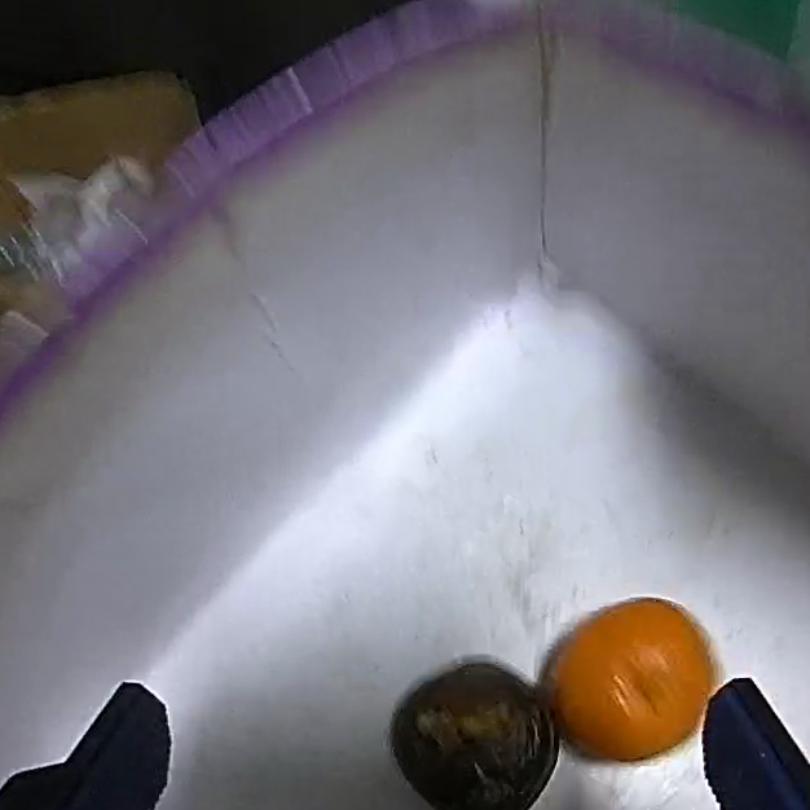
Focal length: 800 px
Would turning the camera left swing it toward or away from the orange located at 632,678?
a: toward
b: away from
b

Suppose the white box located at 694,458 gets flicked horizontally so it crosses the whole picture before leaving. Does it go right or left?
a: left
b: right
a

